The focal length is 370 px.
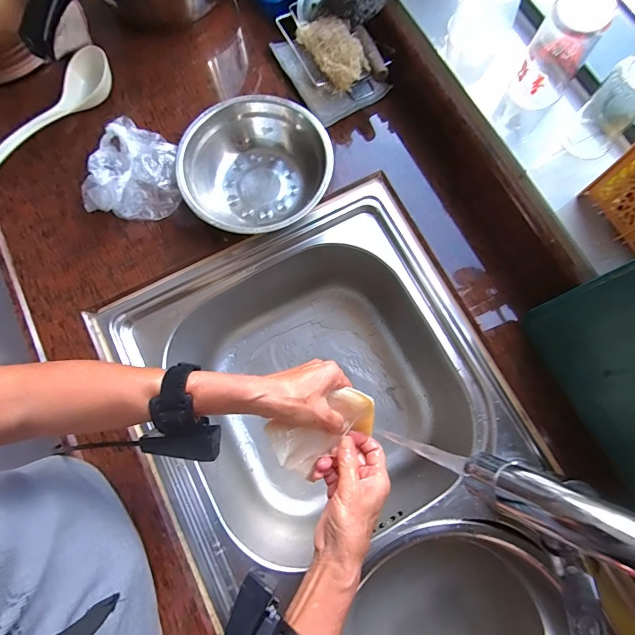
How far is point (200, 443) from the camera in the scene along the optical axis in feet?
1.166

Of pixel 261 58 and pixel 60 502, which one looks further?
pixel 261 58

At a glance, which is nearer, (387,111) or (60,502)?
(60,502)

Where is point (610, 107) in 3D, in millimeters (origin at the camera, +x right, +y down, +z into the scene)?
(281, -201, 357)

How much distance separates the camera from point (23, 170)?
52.4 cm

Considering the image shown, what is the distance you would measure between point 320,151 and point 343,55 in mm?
127

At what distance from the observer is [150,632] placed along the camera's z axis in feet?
1.162

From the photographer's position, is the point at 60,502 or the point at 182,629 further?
the point at 182,629

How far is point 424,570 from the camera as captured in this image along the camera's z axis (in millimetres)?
494

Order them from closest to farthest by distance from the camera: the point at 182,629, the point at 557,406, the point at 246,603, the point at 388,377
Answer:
the point at 246,603
the point at 182,629
the point at 557,406
the point at 388,377

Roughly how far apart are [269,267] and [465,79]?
35.2 centimetres

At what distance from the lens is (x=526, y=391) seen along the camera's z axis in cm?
45.1

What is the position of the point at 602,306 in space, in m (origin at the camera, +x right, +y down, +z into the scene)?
(0.271, -0.010, 0.351)

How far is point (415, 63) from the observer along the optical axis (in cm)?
48.5

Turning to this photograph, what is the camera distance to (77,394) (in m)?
0.304

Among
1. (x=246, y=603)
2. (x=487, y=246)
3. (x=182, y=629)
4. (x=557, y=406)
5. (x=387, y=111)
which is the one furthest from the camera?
(x=387, y=111)

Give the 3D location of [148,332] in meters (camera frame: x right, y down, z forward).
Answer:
(-0.221, 0.020, 0.493)

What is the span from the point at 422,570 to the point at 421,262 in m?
0.413

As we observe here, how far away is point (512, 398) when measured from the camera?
1.457ft

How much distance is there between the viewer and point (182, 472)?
440 millimetres

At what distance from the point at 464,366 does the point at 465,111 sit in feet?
1.013

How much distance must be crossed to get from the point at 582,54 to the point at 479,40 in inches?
4.93

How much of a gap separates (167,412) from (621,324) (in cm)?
41.8
